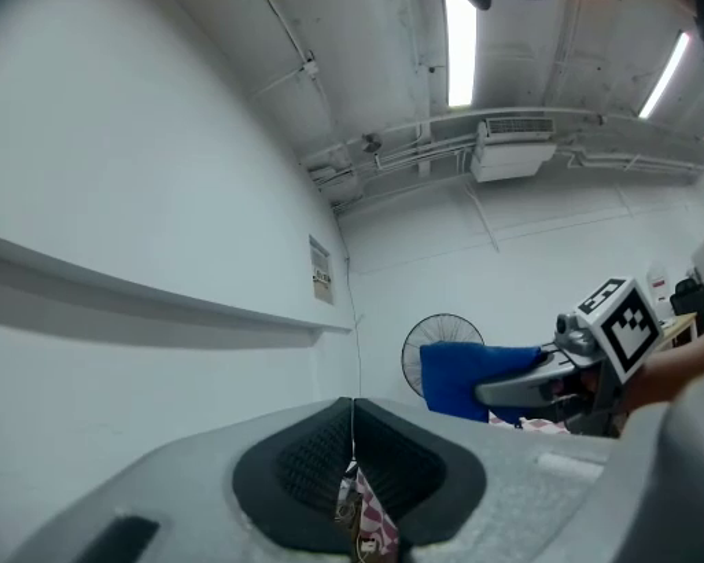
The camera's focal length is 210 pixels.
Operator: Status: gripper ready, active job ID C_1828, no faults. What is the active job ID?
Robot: C_1828
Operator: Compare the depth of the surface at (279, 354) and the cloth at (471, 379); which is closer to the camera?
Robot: The cloth at (471, 379).
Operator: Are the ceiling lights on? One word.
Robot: Yes
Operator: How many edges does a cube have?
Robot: A cube has 12 edges.
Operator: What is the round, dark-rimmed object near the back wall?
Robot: A fan
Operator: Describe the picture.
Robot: A wide-angle view of a white-walled room shows a gripper in front, a second gripper holding blue fabric, and a round fan behind it.
